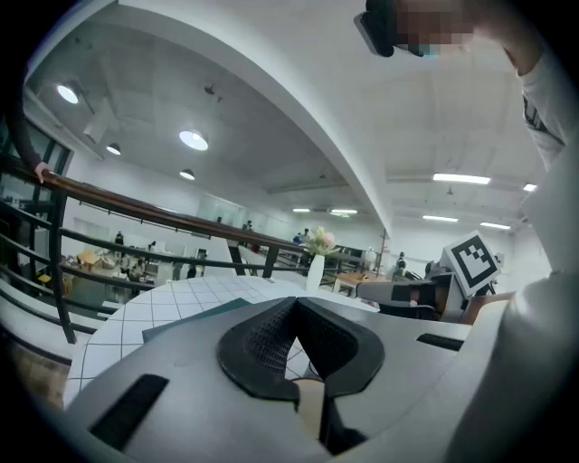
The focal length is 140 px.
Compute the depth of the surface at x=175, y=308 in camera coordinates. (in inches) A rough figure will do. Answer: ~10 in
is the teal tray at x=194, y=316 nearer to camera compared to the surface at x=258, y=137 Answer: Yes
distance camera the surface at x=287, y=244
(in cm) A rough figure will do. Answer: ~107 cm
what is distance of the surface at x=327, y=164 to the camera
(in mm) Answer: ~3420 mm
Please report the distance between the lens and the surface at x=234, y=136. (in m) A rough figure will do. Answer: ~2.96 m
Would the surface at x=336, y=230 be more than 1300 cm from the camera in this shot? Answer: No
